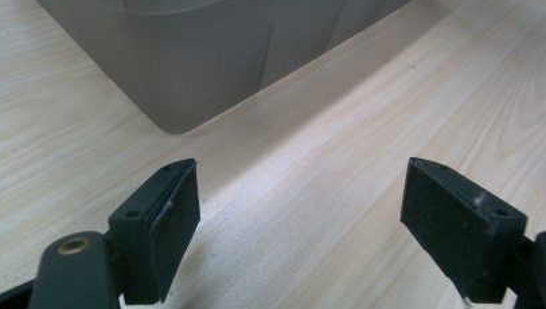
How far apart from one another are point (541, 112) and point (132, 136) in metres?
0.269

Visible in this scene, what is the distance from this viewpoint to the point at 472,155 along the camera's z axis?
0.571 ft

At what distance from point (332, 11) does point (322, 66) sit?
38 mm

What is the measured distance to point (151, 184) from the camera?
0.077m

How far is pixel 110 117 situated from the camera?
0.476 feet

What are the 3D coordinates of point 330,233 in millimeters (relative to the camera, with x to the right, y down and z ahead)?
(26, 36, 133)

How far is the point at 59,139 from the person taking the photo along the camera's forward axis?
0.441ft

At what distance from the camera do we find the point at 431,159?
0.167 meters

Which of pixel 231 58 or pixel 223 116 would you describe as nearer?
pixel 231 58

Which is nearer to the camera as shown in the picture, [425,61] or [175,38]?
[175,38]

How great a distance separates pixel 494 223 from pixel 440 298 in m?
0.081

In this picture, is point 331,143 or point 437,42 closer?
point 331,143

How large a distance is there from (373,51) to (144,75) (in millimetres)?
164

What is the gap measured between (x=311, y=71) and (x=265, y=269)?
124 millimetres

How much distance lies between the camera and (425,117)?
0.185 m

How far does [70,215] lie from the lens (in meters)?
0.118

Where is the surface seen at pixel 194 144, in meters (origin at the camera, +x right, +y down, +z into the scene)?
(-0.039, -0.005, 0.145)

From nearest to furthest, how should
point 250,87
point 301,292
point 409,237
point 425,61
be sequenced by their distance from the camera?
point 301,292 < point 409,237 < point 250,87 < point 425,61

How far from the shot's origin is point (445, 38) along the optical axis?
0.239m

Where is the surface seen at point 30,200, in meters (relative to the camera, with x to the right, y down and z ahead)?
(-0.099, 0.019, 0.118)

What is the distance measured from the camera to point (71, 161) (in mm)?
130

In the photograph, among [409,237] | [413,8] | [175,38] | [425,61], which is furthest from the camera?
[413,8]

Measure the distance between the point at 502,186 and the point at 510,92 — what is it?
0.093m
